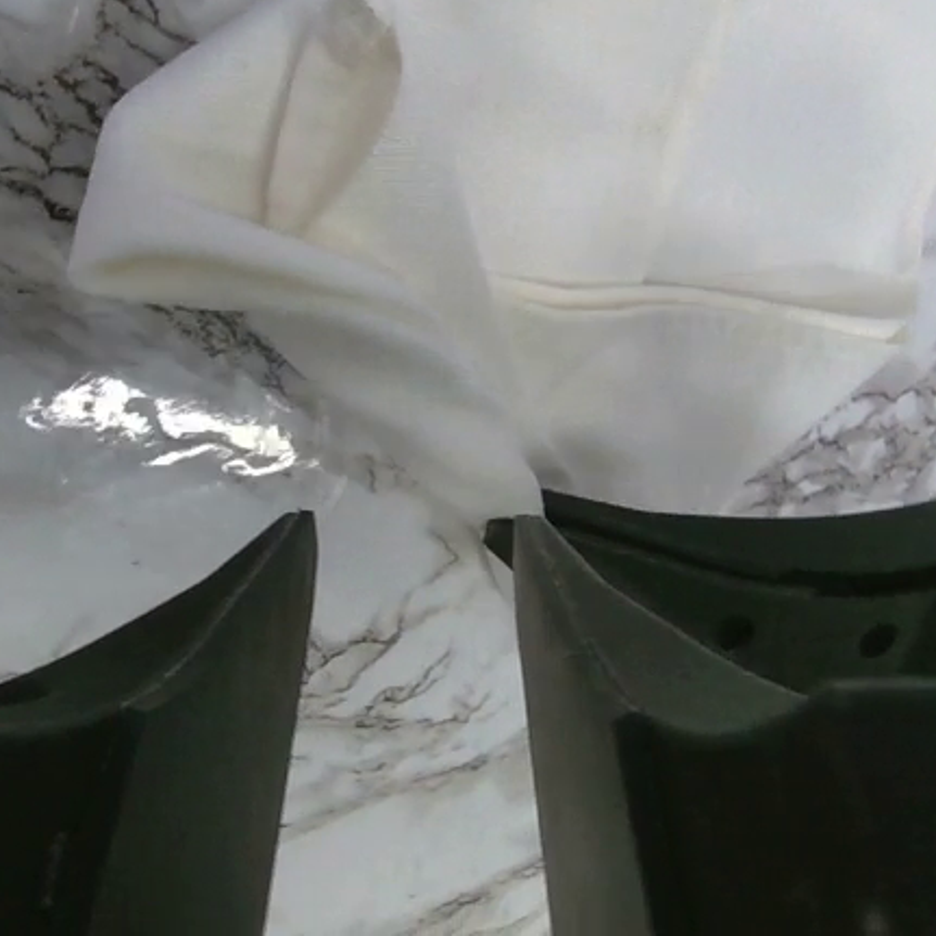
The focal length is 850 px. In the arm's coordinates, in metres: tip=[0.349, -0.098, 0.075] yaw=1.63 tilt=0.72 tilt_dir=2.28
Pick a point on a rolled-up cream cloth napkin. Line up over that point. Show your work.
Rolled-up cream cloth napkin: pixel (561, 174)
Spot straight below the gripper: (268, 410)
Offset right in the image ≈ 0.077 m
Offset up in the image ≈ 0.046 m
Image right, in the arm's axes = (cos(yaw), sin(yaw)) = (cos(1.63), sin(1.63)) = (-0.059, 0.998)
Image up, in the arm's axes = (-sin(yaw), cos(yaw)) = (-0.998, -0.059)
Move = offset right · image right + offset up · image up = 0.077 · (-0.059, 0.998) + 0.046 · (-0.998, -0.059) = (-0.050, 0.074) m
New position = tip + move = (0.349, -0.098) + (-0.050, 0.074) = (0.299, -0.024) m
Distance to move = √((-0.050)² + 0.074²) = 0.089 m
Lined up to begin with (within 0.02 m)? 0.089 ≥ 0.02, so no
